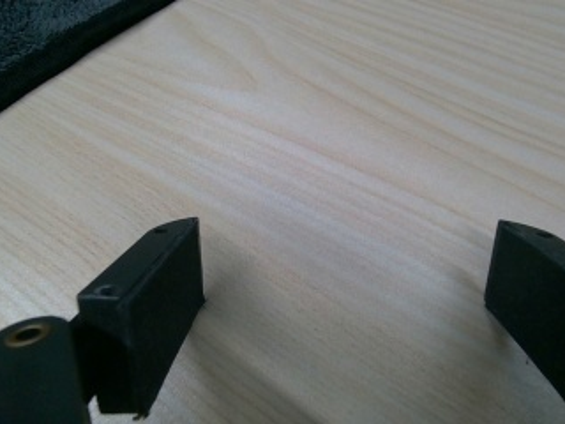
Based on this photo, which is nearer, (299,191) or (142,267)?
(142,267)

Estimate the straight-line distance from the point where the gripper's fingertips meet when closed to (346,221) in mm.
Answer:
6

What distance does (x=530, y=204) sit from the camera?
0.114 metres

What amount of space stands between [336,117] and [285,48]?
0.138 ft

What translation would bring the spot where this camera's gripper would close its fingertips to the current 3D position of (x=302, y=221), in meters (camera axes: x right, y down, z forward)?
(-0.010, -0.004, 0.004)

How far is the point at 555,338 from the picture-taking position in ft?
0.224

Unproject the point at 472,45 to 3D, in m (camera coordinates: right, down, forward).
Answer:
(0.077, -0.068, 0.151)

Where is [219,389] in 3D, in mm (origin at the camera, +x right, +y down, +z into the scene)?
(-15, 43, 94)

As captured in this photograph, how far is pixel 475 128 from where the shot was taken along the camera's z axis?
5.11 inches

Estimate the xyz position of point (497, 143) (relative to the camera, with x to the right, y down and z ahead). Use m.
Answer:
(0.073, -0.023, 0.126)

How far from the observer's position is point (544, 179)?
0.118 m

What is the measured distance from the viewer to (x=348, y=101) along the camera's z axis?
0.139 metres

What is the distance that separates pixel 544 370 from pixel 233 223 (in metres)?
0.084

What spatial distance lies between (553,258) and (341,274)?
0.052 metres

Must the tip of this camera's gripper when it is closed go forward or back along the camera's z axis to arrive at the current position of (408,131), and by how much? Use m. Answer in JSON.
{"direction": "forward", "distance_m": 0.019}

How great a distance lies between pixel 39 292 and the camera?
10.9 centimetres

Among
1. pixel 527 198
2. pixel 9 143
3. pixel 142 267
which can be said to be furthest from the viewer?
pixel 9 143

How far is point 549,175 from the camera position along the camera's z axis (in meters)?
0.118

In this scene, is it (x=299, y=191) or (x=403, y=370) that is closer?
(x=403, y=370)

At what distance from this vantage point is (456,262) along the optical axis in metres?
0.106

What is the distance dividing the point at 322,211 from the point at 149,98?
7.9 centimetres

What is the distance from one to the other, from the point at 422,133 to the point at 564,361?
3.29 inches

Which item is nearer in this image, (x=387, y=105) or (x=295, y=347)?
(x=295, y=347)

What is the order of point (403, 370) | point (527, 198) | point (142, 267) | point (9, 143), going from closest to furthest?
point (142, 267) → point (403, 370) → point (527, 198) → point (9, 143)

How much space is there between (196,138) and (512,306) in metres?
0.106

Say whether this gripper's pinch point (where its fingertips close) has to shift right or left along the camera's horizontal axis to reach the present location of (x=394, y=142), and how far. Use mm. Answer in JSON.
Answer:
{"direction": "right", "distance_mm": 22}

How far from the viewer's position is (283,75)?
0.483 feet
